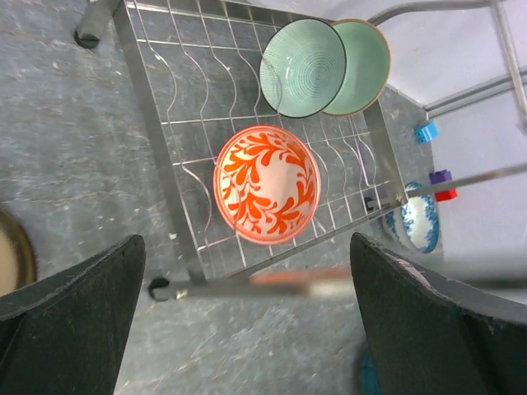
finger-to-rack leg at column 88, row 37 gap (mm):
310
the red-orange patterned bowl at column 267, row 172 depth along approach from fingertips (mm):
172
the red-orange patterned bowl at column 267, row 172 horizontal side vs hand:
right
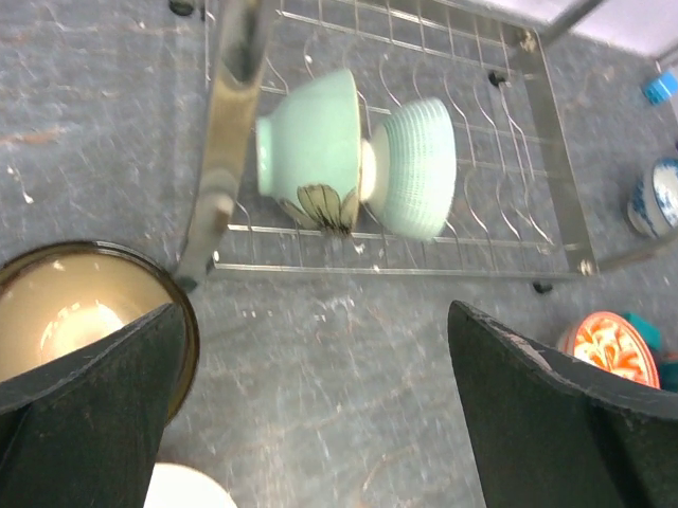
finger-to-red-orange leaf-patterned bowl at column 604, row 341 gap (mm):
442
